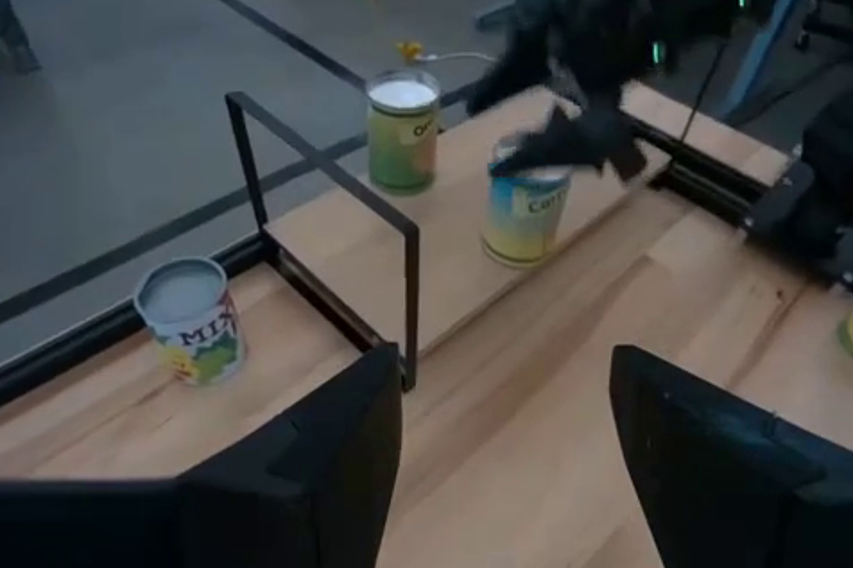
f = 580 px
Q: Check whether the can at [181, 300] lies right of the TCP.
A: Nope.
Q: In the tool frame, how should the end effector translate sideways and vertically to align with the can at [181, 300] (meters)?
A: 0.217 to the left / 0.106 down
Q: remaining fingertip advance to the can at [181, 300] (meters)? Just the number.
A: 0.295
